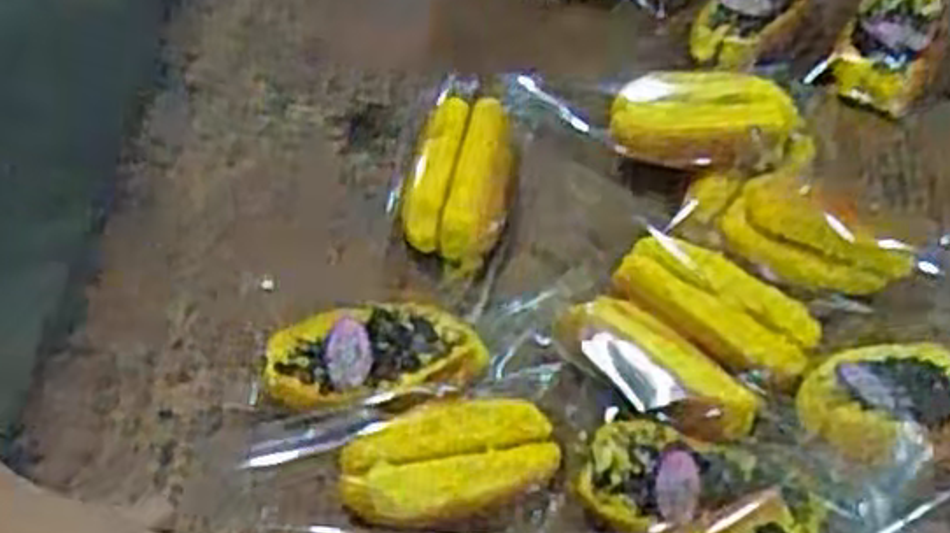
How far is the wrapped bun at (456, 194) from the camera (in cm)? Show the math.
Edges: (494, 96), (436, 259)
Real span ≈ 11.5 cm
Span in pixels = √((494 − 436)² + (259 − 96)²) = 173 px
Focal length ≈ 1240 px
Distance from the camera = focal length × real span ÷ span in pixels = 1240 × 11.5 ÷ 173 = 82.4 cm
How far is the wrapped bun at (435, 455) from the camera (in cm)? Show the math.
Edges: (336, 485), (559, 440)
Real span ≈ 12.8 cm
Span in pixels = √((559 − 336)² + (485 − 440)²) = 227 px
Distance from the camera = focal length × real span ÷ span in pixels = 1240 × 12.8 ÷ 227 = 69.9 cm
